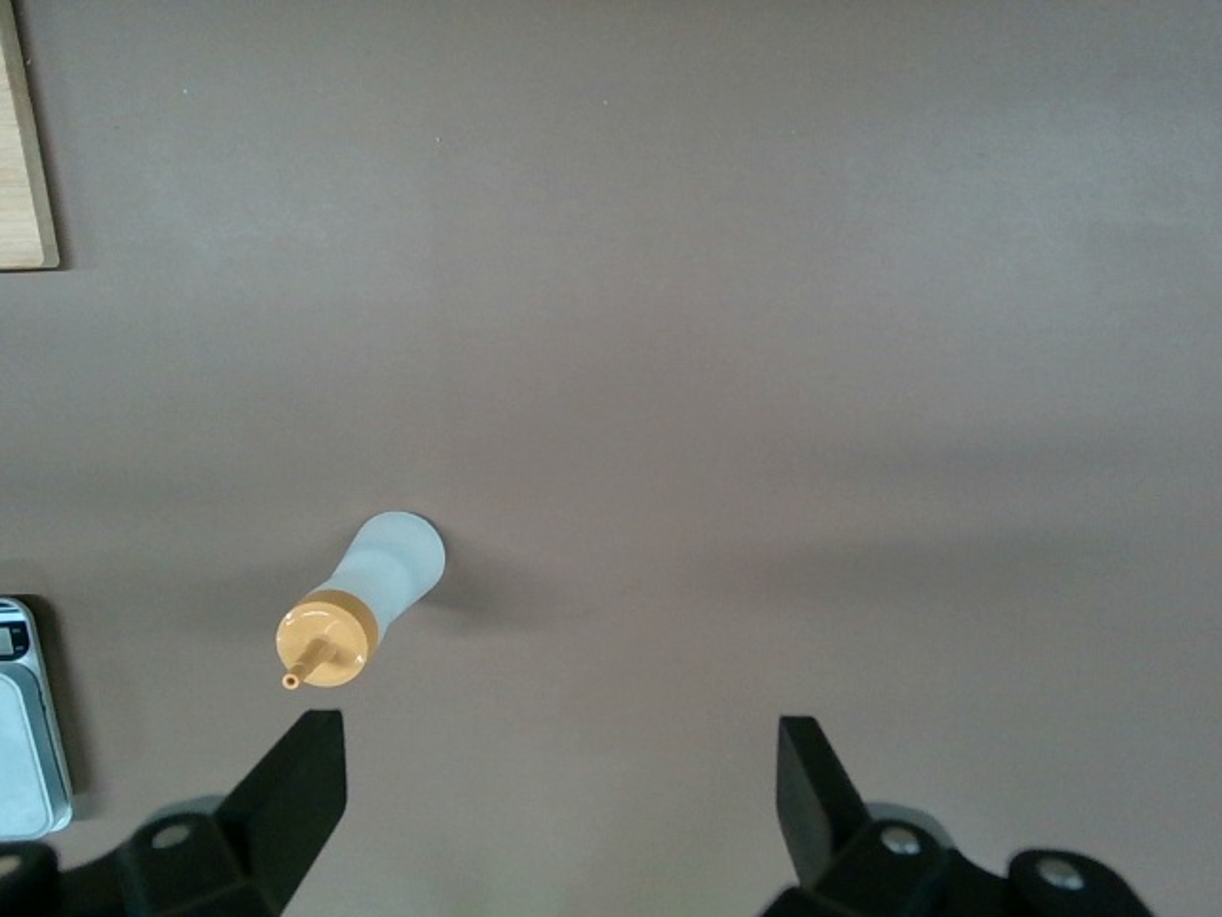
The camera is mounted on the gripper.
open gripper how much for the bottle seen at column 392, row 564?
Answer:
It measures about 4.7 centimetres.
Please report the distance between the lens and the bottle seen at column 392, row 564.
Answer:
Somewhere near 48.7 centimetres.
